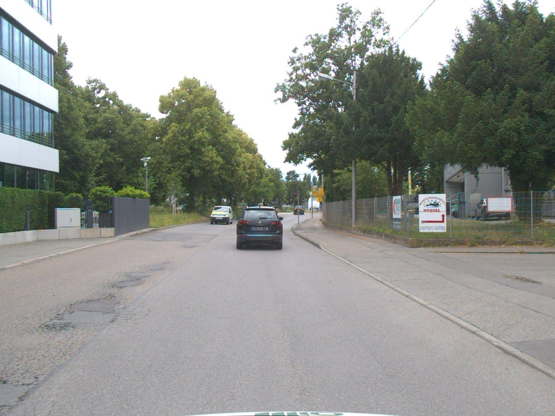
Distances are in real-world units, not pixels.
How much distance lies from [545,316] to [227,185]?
68.9 metres

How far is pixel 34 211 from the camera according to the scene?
25102mm

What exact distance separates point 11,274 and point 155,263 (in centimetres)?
405

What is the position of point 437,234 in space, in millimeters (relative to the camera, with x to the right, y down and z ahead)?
(5538, 862, 19400)

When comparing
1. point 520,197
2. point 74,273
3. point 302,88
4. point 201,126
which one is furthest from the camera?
point 201,126

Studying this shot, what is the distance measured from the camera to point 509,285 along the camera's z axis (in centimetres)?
1112

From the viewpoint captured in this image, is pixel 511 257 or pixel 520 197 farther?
pixel 520 197

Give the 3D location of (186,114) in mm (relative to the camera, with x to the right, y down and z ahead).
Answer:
(-10209, -9973, 62729)

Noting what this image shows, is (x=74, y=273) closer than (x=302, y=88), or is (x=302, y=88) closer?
(x=74, y=273)

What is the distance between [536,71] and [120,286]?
15813 millimetres

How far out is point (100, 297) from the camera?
9.97 m

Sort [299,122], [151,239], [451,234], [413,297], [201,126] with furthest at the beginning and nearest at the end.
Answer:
[201,126] → [299,122] → [151,239] → [451,234] → [413,297]

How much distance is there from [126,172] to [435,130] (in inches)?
1831

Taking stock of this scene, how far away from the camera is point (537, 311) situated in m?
8.12

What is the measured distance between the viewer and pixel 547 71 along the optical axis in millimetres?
20806

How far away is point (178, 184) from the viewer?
56.8 metres

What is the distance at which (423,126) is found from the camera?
22.0 m

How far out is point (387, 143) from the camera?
2795cm

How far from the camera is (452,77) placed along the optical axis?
68.3 feet

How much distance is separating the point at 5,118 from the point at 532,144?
23.8m

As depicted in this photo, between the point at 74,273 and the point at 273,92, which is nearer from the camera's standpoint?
the point at 74,273

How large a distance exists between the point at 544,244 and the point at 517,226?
11.1ft

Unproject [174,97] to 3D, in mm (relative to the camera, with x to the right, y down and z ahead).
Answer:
(-11735, -12020, 63595)
